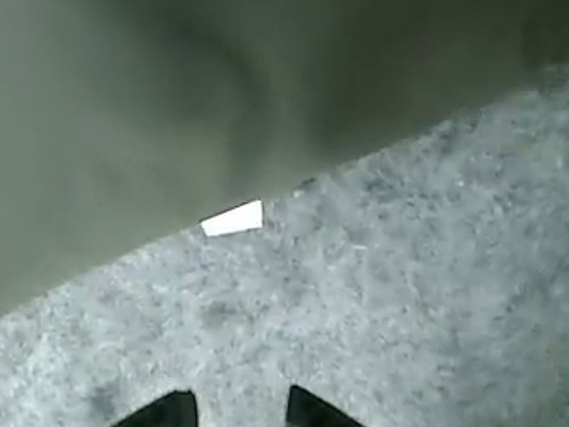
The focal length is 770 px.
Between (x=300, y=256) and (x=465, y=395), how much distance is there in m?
0.061

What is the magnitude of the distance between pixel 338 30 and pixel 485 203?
5.4 cm

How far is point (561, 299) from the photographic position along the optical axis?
0.199 m

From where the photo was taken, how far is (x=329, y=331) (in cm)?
19.7

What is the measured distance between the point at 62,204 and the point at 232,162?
0.041 meters

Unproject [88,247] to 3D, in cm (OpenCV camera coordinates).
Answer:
(-4.7, 0.8, 18.4)

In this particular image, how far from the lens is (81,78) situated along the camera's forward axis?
172mm

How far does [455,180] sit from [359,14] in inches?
1.76

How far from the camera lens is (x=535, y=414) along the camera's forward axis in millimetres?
210

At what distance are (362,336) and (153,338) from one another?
0.054 metres

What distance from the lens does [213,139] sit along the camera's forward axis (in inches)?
7.02

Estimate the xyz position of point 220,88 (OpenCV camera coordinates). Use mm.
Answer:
(-14, -28, 175)

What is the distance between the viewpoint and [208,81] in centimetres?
17.4

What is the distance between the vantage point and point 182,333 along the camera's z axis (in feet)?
0.633

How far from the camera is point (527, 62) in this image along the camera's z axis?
17.9cm

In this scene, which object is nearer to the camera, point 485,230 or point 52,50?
point 52,50

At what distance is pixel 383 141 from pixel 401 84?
13mm

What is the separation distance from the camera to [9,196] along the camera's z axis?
0.586 ft

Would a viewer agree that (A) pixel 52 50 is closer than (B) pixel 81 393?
Yes

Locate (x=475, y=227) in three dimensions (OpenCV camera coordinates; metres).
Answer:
(0.046, 0.003, 0.191)

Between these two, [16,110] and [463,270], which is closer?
[16,110]
